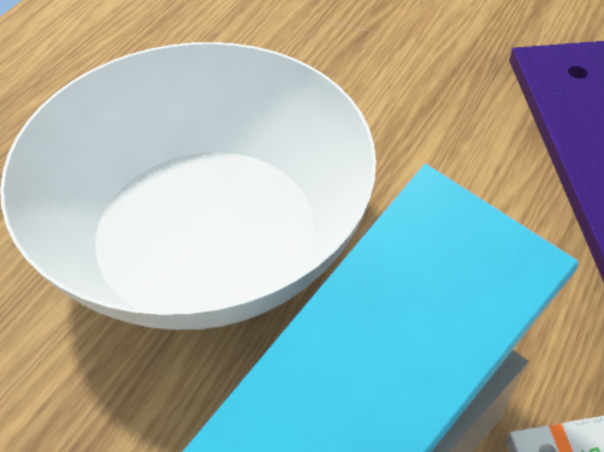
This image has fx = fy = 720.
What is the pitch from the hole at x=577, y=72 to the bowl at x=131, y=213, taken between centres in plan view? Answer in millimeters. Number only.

220

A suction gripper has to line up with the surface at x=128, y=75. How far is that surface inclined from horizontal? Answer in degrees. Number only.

74

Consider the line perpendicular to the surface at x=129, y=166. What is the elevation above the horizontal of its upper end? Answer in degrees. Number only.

38

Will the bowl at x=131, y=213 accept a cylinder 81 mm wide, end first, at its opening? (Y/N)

Y

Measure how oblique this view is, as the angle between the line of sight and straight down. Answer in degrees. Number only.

39

